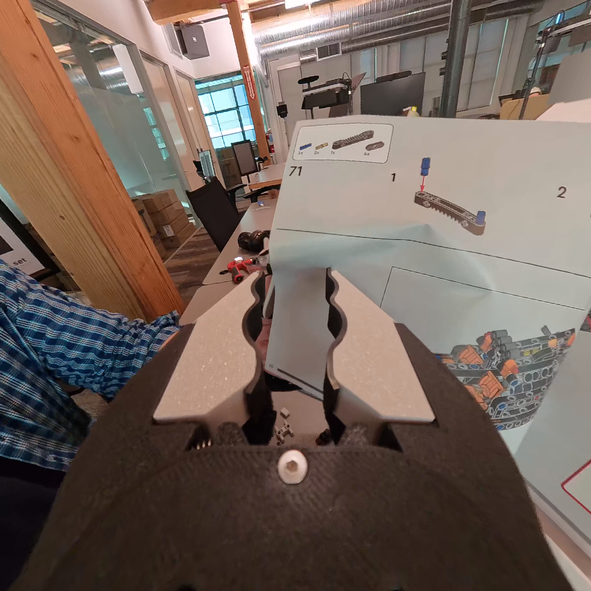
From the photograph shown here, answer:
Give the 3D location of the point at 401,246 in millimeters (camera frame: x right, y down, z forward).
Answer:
(58, -27, 136)

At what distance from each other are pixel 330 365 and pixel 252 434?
346 millimetres

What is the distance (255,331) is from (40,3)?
3919 mm

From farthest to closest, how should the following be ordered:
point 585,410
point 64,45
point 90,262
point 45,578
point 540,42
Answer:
point 64,45 > point 540,42 > point 90,262 > point 585,410 > point 45,578

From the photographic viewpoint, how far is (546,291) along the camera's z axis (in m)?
0.13

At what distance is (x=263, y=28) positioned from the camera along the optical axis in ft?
16.36

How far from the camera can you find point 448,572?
38 mm

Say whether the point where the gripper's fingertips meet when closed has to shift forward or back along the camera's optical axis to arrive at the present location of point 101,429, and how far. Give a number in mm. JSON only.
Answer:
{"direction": "back", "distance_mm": 93}

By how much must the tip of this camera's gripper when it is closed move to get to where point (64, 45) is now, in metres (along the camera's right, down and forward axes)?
(-2.236, -2.402, 2.244)

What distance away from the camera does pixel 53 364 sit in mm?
375

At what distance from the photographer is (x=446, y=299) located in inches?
5.36

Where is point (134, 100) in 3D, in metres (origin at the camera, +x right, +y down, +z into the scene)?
(-2.162, -2.611, 3.320)

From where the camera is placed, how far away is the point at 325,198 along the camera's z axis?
144mm

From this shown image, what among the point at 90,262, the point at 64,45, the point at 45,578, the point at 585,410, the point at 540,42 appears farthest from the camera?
the point at 64,45

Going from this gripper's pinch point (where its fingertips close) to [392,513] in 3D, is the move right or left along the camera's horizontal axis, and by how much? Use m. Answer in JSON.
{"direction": "right", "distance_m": 0.017}

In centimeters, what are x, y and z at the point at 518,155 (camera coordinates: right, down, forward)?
(10.9, -6.8, 12.1)

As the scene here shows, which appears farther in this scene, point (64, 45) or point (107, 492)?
point (64, 45)

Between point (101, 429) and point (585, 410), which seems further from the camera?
point (585, 410)

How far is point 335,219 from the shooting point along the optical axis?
0.14 m

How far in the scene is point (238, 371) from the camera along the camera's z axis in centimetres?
7.4

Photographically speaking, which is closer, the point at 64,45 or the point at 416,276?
the point at 416,276

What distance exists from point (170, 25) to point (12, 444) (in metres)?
6.56

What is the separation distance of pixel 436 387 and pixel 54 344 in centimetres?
50.2

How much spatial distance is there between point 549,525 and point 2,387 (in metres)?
0.55

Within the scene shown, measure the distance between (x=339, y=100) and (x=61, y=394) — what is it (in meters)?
1.99

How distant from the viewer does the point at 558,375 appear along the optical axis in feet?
0.46

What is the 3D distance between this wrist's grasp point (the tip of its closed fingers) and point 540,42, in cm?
233.1
